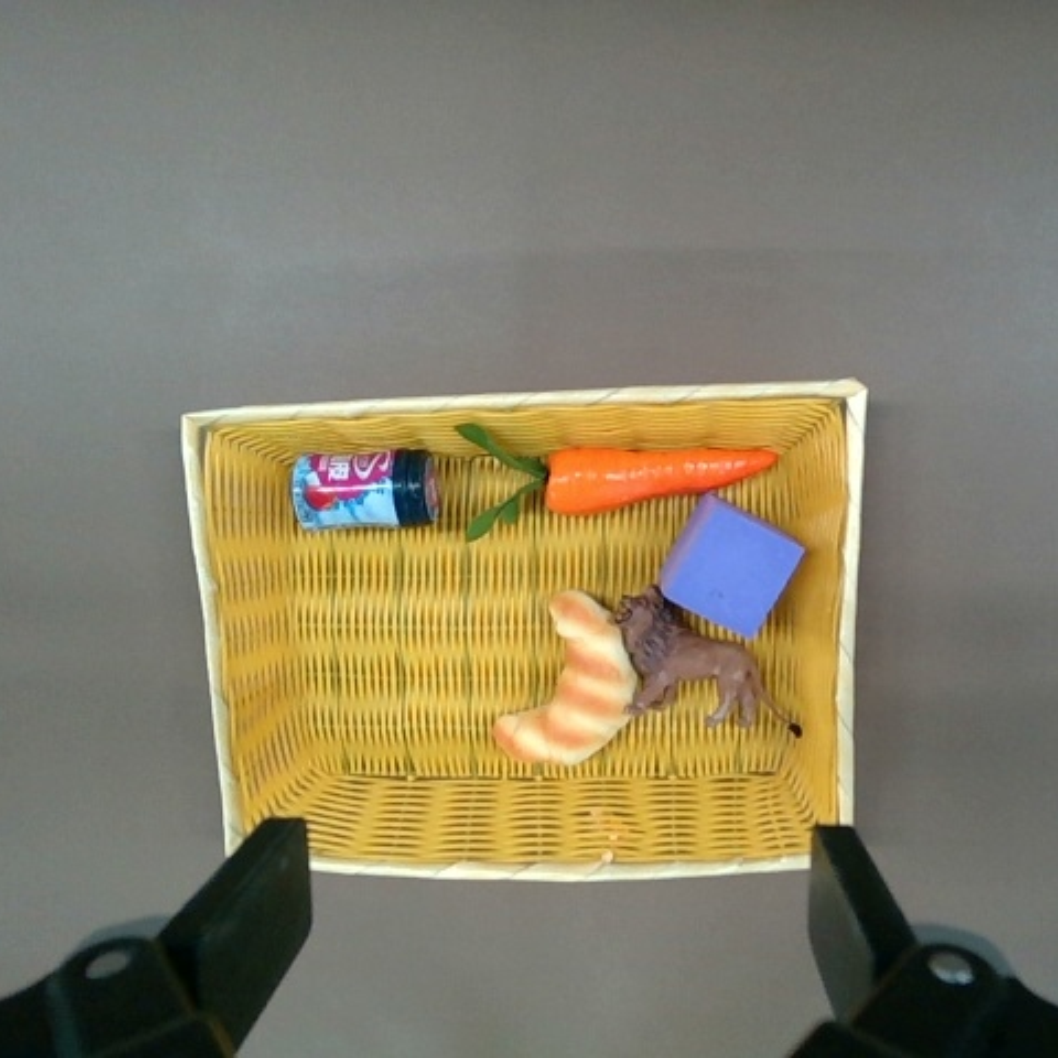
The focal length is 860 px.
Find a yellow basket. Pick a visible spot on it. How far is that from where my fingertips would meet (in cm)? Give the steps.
Where the fingertips would meet: at (568, 843), depth ≈ 16.4 cm
Yellow basket: at (371, 651), depth ≈ 56.5 cm
Forward = object depth - fingertip depth = 56.5 - 16.4 = 40.1 cm
Right of the fingertips ≈ -15.7 cm
Down from the fingertips ≈ 1.9 cm
Total distance = sqrt(forward^2 + right^2 + down^2) = sqrt(40.1^2 + (-15.7)^2 + 1.9^2) = 43.1 cm
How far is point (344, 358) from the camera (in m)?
0.543
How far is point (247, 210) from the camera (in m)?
0.532
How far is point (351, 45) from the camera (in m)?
0.515
